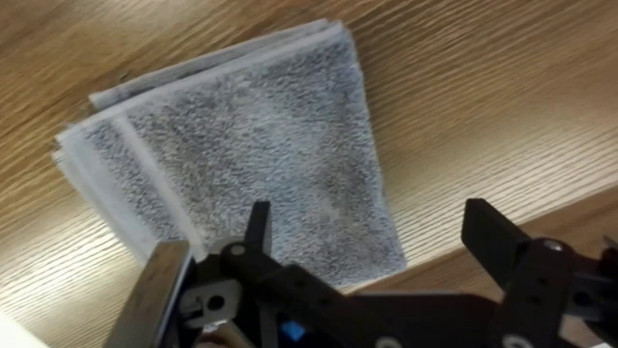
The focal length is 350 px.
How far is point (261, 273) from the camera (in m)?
0.100
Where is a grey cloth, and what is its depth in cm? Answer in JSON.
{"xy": [245, 133], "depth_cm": 18.8}
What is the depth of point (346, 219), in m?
0.221
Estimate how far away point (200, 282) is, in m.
0.109
